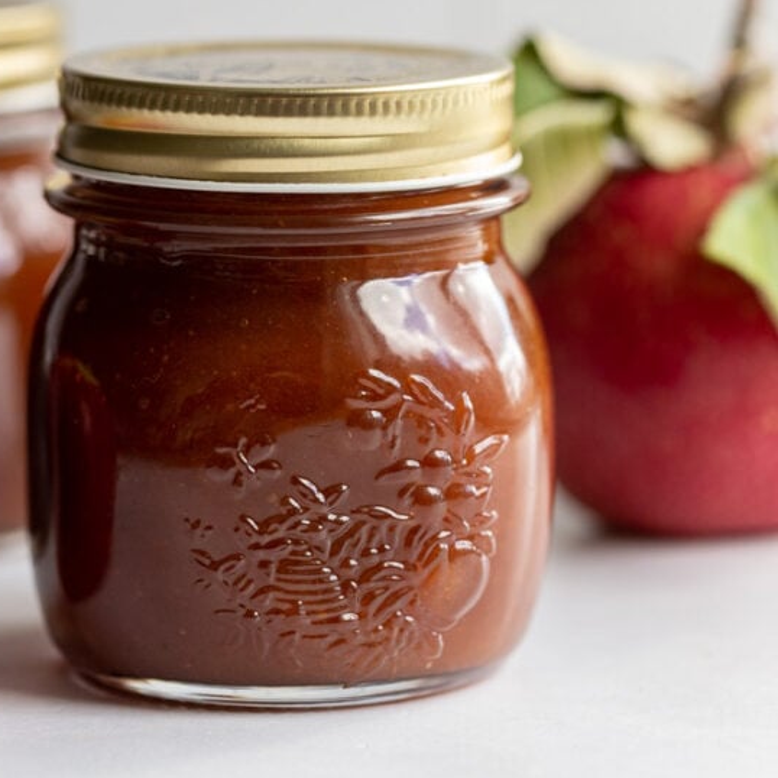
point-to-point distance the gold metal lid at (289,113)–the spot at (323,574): 0.072 m.
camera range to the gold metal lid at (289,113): 0.531 m.
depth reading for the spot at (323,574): 0.532 m.
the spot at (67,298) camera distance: 0.556 m.
